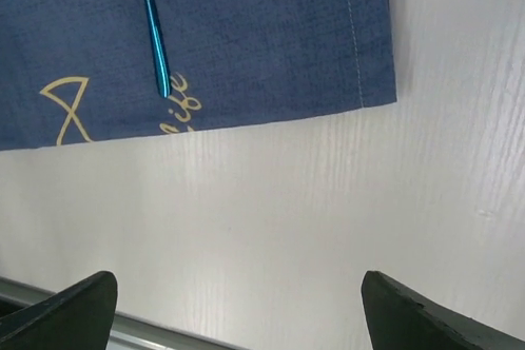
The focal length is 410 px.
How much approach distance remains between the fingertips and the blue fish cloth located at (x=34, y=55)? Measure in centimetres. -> ~22.0 cm.
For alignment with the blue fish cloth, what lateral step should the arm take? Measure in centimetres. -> 16.1 cm left.
